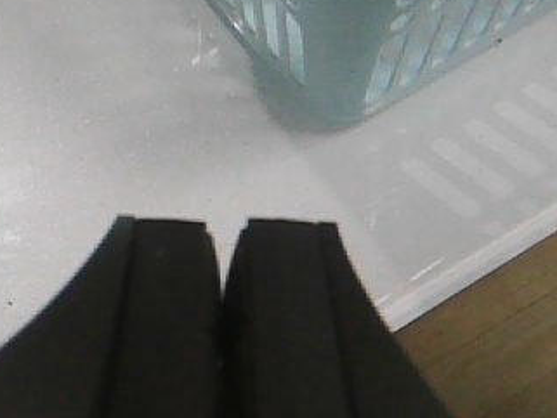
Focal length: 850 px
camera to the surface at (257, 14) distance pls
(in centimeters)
38.1 cm
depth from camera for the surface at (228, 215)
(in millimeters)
398 mm
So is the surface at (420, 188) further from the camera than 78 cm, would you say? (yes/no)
no
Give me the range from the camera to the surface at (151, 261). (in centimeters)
10.3 cm
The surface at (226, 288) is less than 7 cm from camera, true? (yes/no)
no
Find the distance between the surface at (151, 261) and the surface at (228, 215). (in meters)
0.295 m
